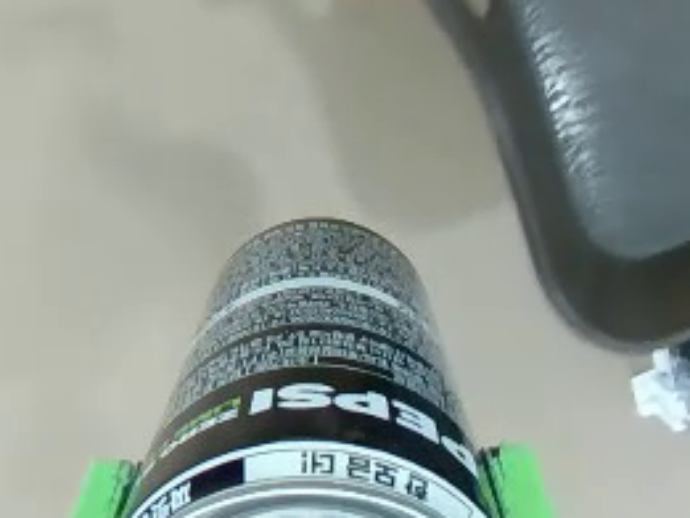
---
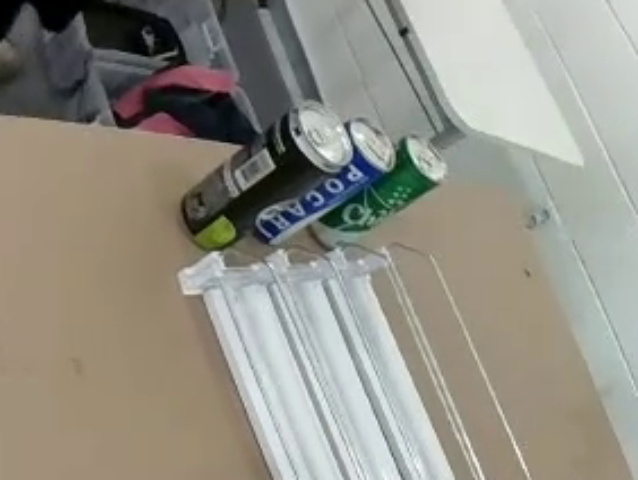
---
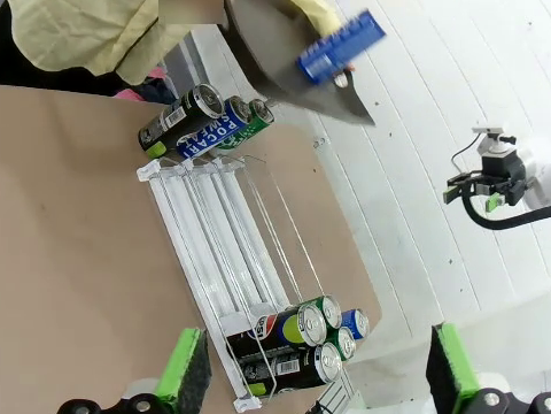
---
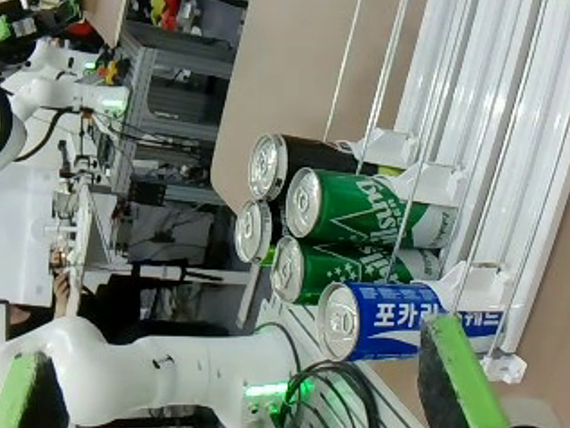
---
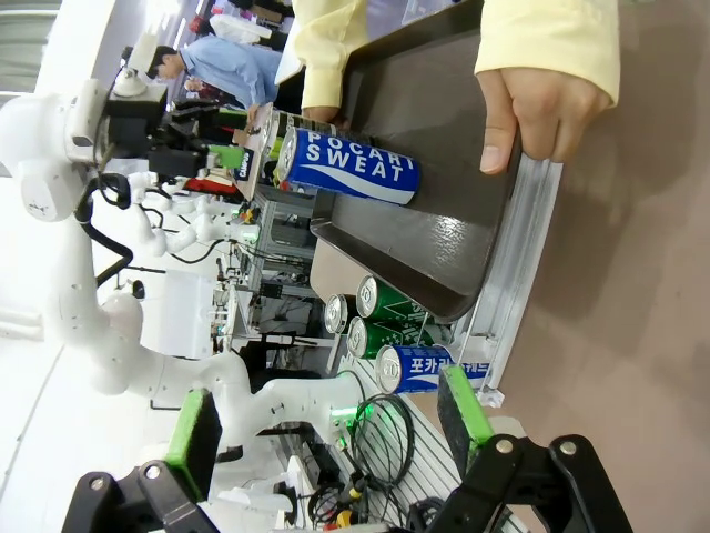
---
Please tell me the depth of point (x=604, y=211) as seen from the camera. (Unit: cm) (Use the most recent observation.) Roughly 35.1 centimeters from the viewpoint.
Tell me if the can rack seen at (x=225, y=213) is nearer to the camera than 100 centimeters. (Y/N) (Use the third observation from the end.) Y.
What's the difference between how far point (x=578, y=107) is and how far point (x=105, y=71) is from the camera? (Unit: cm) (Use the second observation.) 34.3 centimeters more distance.
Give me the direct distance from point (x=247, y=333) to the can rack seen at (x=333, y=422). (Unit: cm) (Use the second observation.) That's roughly 10.1 centimeters.
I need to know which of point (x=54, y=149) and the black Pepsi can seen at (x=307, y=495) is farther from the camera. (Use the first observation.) Point (x=54, y=149).
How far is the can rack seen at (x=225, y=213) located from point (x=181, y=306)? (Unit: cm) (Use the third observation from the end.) Best guess: 20.1 centimeters.
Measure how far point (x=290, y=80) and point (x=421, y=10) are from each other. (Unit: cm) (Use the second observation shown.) Straight line: 116.0 centimeters.
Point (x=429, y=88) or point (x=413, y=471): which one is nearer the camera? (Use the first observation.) Should be point (x=413, y=471).
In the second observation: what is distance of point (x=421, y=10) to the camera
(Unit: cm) The camera is 130.7 centimeters from point (x=421, y=10).
